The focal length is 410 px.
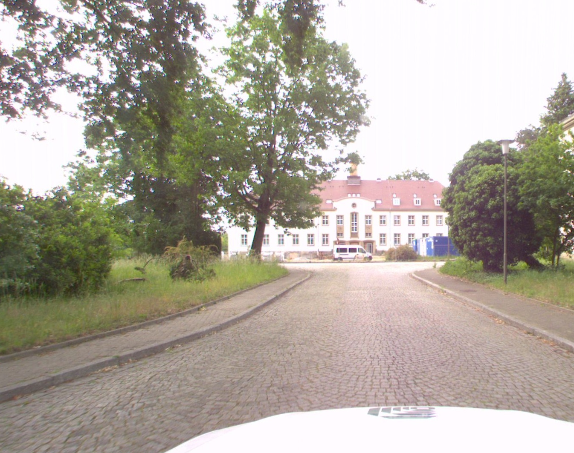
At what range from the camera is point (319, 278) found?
24.8m

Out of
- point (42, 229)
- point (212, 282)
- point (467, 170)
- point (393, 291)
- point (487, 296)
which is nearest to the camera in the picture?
point (42, 229)

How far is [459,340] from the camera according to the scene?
6432 millimetres

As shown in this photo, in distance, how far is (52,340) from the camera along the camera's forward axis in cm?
799

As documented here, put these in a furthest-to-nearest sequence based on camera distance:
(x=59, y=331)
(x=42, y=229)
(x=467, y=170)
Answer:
(x=467, y=170) > (x=42, y=229) > (x=59, y=331)

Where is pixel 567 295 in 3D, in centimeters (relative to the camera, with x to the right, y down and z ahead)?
(759, 184, 972)

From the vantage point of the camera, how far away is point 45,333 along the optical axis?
323 inches

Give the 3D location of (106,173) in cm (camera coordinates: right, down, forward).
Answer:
(-1432, -428, 4045)

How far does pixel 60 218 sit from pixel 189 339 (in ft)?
33.5

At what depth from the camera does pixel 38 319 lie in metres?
10.4

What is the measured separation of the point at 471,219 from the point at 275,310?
33.0 ft

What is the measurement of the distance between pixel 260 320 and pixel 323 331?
2500 mm

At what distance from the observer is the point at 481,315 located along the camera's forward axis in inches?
366

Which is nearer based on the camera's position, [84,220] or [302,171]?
[84,220]

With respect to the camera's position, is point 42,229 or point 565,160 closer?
point 42,229

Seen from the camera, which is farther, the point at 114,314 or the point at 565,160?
the point at 565,160

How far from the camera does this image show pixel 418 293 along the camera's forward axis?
14.1 meters

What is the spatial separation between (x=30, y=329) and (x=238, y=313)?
389cm

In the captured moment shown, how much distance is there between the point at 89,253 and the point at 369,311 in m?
9.28

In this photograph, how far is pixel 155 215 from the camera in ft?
121

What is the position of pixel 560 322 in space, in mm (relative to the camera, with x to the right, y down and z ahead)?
(5612, 1964, 7357)

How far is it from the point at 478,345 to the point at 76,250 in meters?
12.5

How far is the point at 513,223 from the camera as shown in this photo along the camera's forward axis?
1649 centimetres
